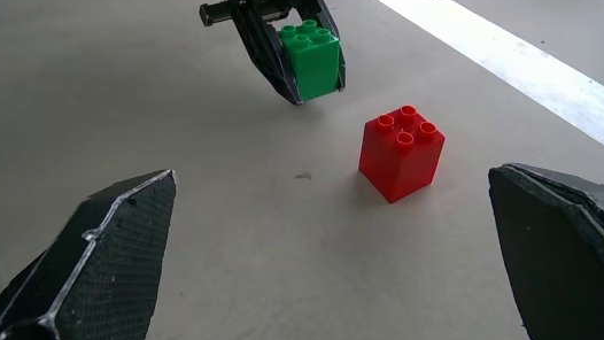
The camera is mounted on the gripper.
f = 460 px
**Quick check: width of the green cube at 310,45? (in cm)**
Looks like 2.9cm.

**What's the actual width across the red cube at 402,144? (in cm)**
Best guess: 4.4cm.

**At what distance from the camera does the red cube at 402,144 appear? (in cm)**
Close to 21.3cm.

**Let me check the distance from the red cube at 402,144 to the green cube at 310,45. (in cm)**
Looks like 8.7cm.

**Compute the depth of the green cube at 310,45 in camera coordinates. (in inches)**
Maybe 10.4in.

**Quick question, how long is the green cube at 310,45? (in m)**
around 0.045m

